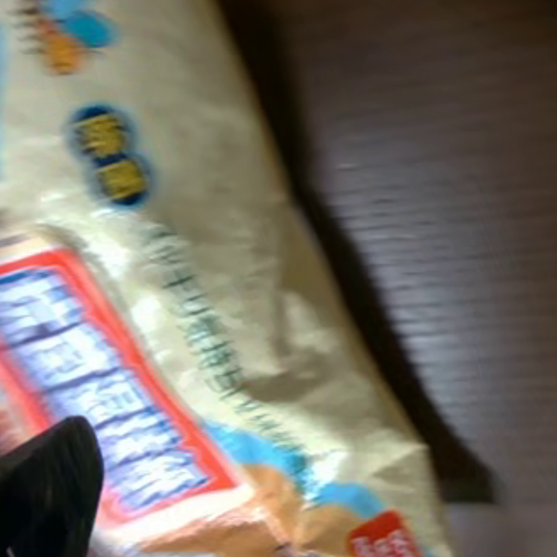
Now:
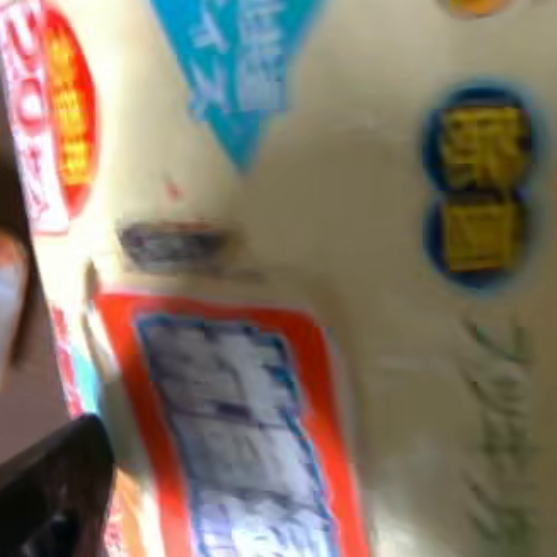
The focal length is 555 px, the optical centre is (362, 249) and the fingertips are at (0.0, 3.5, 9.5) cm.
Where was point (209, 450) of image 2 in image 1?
[40, 363]
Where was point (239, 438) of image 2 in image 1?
[56, 345]
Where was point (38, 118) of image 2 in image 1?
out of view
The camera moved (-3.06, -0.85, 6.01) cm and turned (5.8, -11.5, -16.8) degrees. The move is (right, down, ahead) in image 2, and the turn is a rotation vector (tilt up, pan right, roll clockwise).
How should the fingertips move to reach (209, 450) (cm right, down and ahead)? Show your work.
Match in image 1: (40, 363)
Lens distortion: small
Without the rotation = (40, 363) rotated by (-5.8, 11.5, 16.8) degrees = (145, 333)
Disparity in y = 333 - 450 = -117 px
Pixels from centre = 333 - 249 = 84 px
Depth = (focal length · move down - pixels from centre · move ahead) / disparity = (555 · (-0.85) - 84 · 6.01) / (-117) = (-471.75 - 504.84) / (-117) = -976.59 / (-117) = 8.3 cm
Right of the camera = (x - centre x) · depth / focal length = (209 - 362) · 8.3 / 555 = -2.3 cm
Down from the camera = (y - centre y) · depth / focal length = (450 - 249) · 8.3 / 555 = 3.0 cm
Offset = (right, down, depth) - fingertips = (-2.3, 3.0, 8.3) - (0.0, 3.5, 9.5) = (-2.3, -0.5, -1.2) cm
Is that point where the fingertips would close? maybe
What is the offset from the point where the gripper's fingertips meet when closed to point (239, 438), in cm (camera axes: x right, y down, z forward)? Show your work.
Match in image 1: (56, 345)
Lens distortion: small
Without the rotation = (56, 345) rotated by (-5.8, 11.5, 16.8) degrees = (163, 321)
Disparity in y = 321 - 438 = -117 px
Pixels from centre = 321 - 249 = 72 px
Depth = (focal length · move down - pixels from centre · move ahead) / disparity = (555 · (-0.85) - 72 · 6.01) / (-117) = (-471.75 - 432.72) / (-117) = -904.47 / (-117) = 7.7 cm
Right of the camera = (x - centre x) · depth / focal length = (239 - 362) · 7.7 / 555 = -1.7 cm
Down from the camera = (y - centre y) · depth / focal length = (438 - 249) · 7.7 / 555 = 2.6 cm
Offset = (right, down, depth) - fingertips = (-1.7, 2.6, 7.7) - (0.0, 3.5, 9.5) = (-1.7, -0.9, -1.8) cm
Is that point where the fingertips would close? maybe
